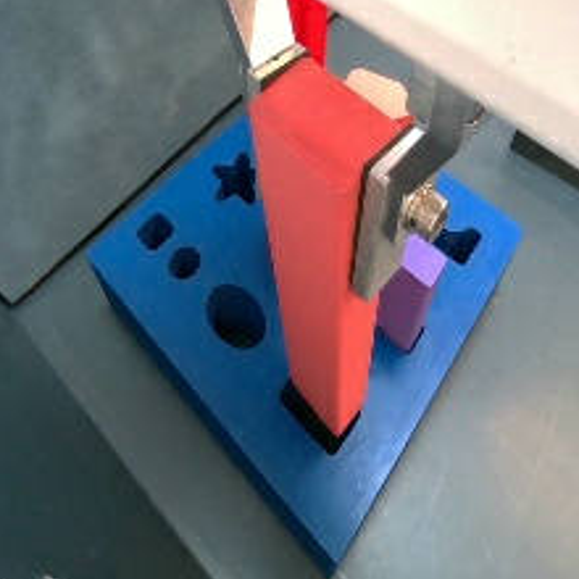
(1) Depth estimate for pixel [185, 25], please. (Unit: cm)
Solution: The range from the camera to pixel [185, 25] is 41.4 cm.
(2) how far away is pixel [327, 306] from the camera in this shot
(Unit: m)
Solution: From where the picture was taken, pixel [327, 306] is about 0.150 m away.
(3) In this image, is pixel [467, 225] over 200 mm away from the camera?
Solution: Yes.
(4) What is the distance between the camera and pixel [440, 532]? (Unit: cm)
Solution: In camera coordinates, pixel [440, 532] has a depth of 25.5 cm.
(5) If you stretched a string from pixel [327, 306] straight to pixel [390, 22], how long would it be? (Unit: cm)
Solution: distance from pixel [327, 306] to pixel [390, 22] is roughly 8.1 cm
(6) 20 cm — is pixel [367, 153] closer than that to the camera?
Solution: Yes.
